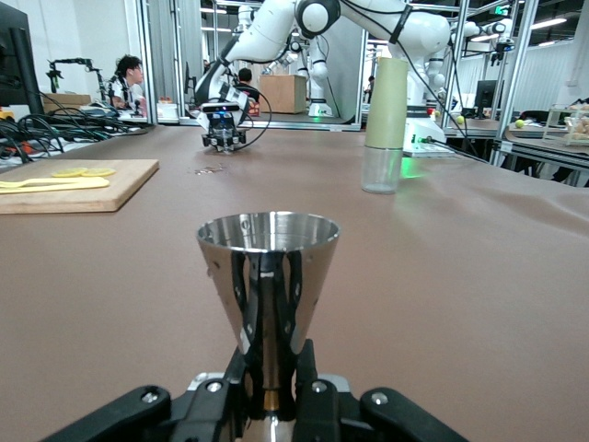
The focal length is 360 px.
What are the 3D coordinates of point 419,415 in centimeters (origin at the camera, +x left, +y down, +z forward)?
(-3.5, 5.5, 10.1)

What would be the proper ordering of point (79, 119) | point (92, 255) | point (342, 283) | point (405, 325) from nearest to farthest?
point (405, 325)
point (342, 283)
point (92, 255)
point (79, 119)

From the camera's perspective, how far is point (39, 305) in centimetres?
28.6

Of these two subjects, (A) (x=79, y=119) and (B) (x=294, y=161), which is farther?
(A) (x=79, y=119)

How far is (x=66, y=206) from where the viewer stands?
495 millimetres

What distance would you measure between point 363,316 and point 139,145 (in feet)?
3.467

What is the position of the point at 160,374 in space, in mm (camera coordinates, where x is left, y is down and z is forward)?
(86, 93, 221)

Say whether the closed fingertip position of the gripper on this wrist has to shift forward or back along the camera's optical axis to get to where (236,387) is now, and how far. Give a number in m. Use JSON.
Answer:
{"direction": "back", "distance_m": 0.040}

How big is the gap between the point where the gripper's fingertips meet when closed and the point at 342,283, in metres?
0.184

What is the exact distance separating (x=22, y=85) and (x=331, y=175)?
111.7 centimetres

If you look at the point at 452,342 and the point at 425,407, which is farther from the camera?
the point at 452,342

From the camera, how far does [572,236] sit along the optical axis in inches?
19.11

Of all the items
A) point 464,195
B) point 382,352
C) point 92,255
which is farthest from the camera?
point 464,195

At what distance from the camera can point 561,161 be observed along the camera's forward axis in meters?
1.502

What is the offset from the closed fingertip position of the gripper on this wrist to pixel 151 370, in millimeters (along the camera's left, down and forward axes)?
(82, 30, 59)

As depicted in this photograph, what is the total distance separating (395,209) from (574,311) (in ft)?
0.978

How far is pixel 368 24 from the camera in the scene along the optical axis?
1.048 meters

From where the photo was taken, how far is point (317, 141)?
141.9cm

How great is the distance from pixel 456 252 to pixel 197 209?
36.2 centimetres

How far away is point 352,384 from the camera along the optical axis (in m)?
0.220

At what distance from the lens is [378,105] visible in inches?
24.83

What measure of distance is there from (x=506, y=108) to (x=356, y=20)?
1174 mm

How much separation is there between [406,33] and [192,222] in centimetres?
87.3

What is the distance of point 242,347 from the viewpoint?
0.120m

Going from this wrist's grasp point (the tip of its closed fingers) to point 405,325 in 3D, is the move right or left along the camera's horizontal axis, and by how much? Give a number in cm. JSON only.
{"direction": "right", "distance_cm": 9.5}

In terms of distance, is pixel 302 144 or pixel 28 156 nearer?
pixel 28 156

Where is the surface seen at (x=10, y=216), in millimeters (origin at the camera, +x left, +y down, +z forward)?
(385, -11, 475)
